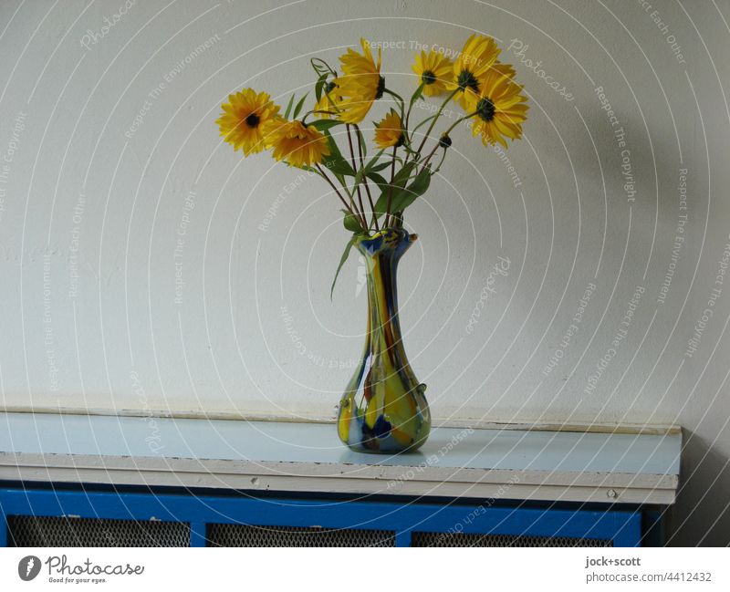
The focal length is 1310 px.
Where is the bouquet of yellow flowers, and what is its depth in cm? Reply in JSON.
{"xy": [381, 195], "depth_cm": 143.5}
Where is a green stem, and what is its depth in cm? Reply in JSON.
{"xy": [365, 176], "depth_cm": 143.4}
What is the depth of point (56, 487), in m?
1.378
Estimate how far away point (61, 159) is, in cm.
167.2
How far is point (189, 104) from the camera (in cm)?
164.5
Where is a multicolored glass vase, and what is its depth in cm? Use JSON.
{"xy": [383, 363], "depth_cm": 140.7}
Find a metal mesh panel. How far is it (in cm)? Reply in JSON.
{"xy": [500, 540], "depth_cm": 134.6}
